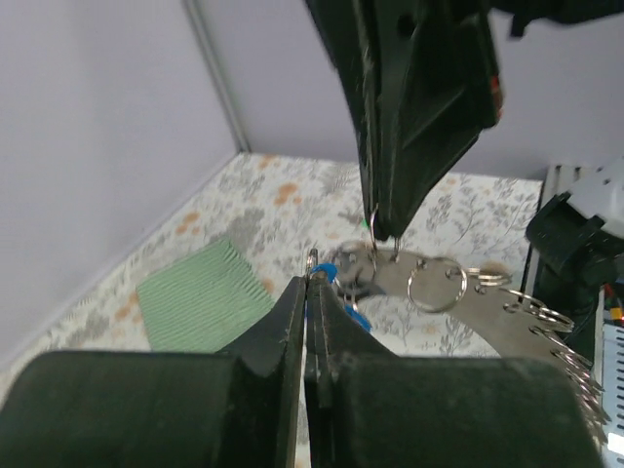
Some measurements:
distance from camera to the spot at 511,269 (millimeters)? 548
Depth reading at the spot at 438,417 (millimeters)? 30
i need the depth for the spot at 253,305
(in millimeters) 589
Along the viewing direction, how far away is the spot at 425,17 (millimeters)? 151
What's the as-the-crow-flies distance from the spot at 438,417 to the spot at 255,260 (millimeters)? 664
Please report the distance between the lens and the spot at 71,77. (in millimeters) 652
